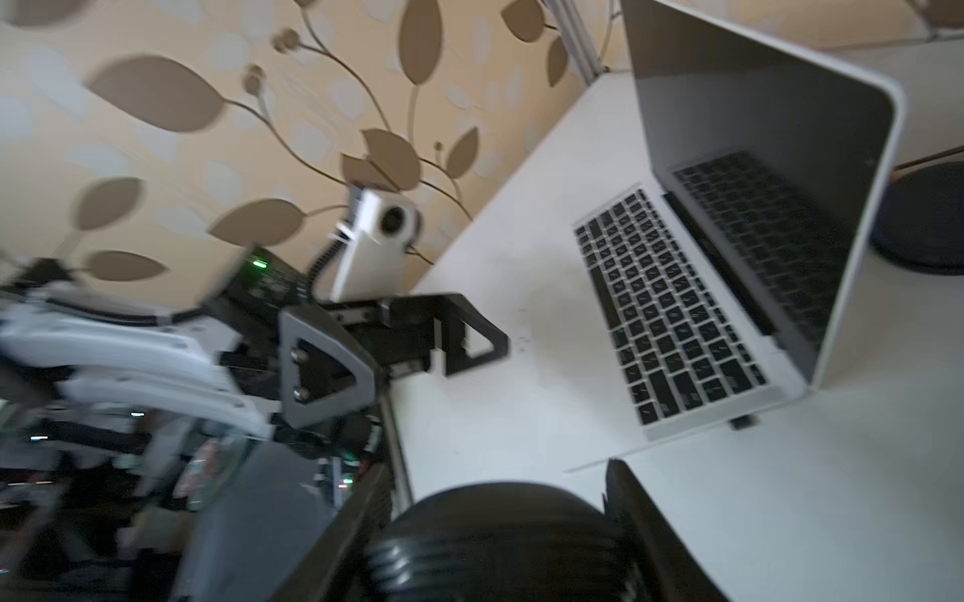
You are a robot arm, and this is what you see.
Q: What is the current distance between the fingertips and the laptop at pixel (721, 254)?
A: 31cm
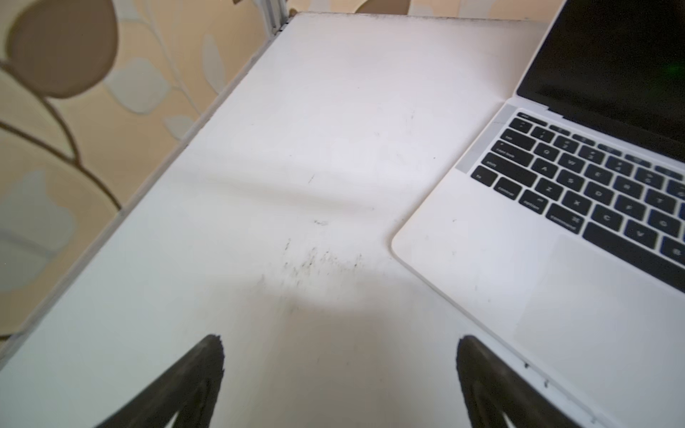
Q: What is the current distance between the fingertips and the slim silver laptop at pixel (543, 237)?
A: 16cm
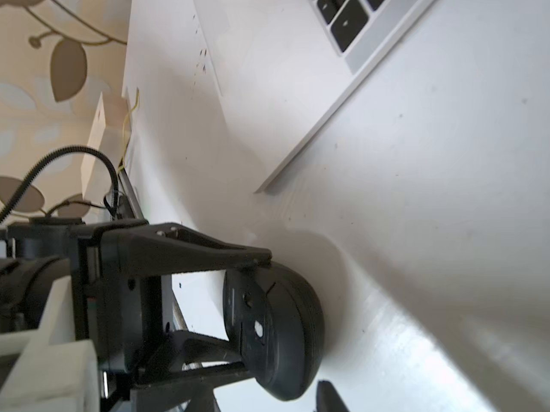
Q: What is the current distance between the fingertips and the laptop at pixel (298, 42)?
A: 16cm
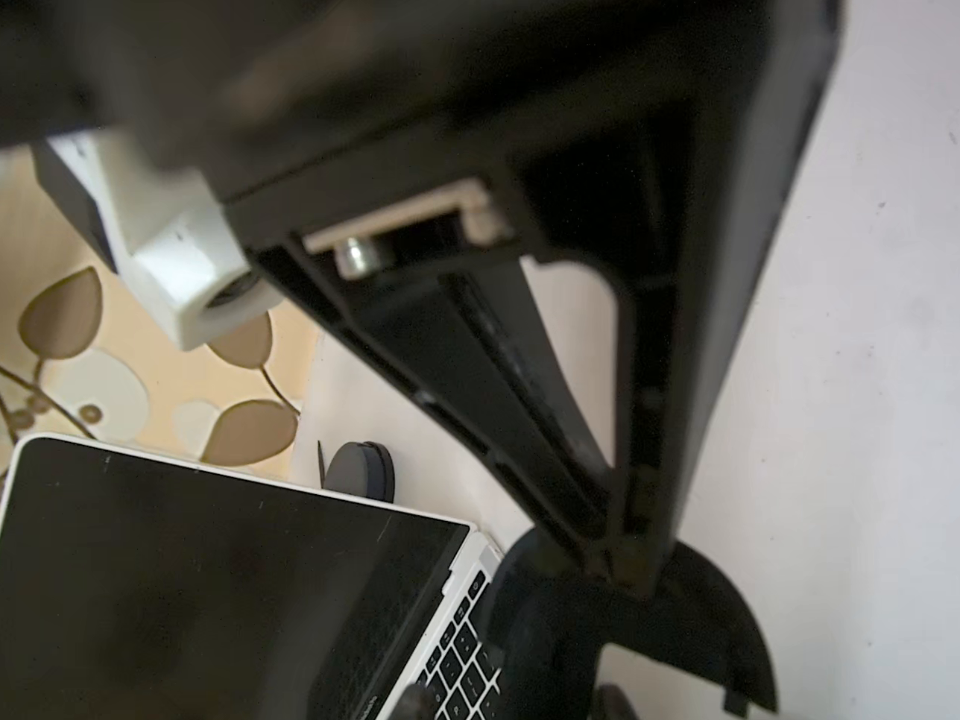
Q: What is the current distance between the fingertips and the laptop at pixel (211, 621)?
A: 23cm
